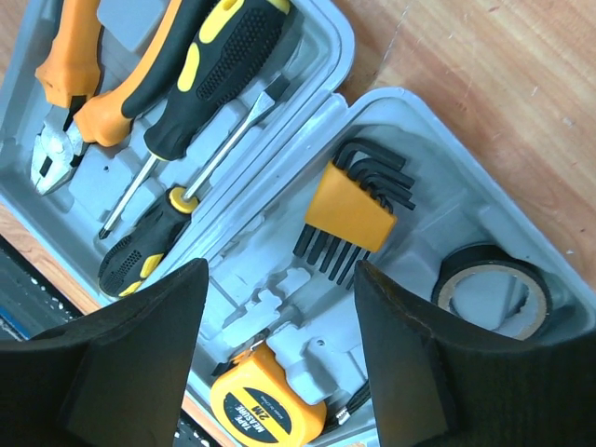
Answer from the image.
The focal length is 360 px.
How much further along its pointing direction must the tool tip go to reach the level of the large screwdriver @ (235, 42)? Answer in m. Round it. 0.05 metres
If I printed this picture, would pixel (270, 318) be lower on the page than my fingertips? yes
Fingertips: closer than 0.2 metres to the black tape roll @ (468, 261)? yes
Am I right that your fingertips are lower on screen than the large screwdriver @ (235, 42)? yes
